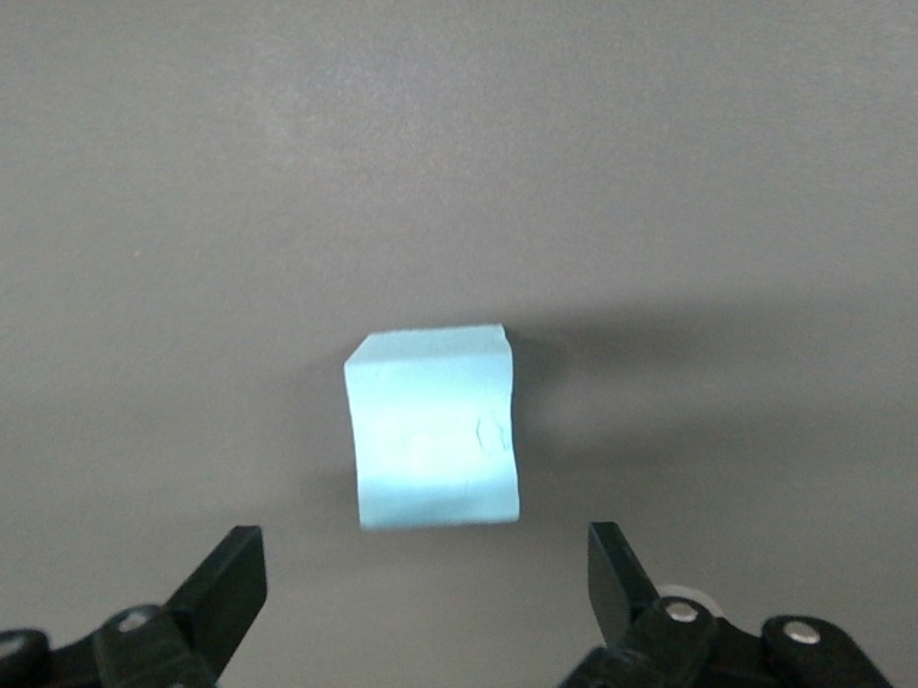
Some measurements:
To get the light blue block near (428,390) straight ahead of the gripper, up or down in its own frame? up
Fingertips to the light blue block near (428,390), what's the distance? 54 mm
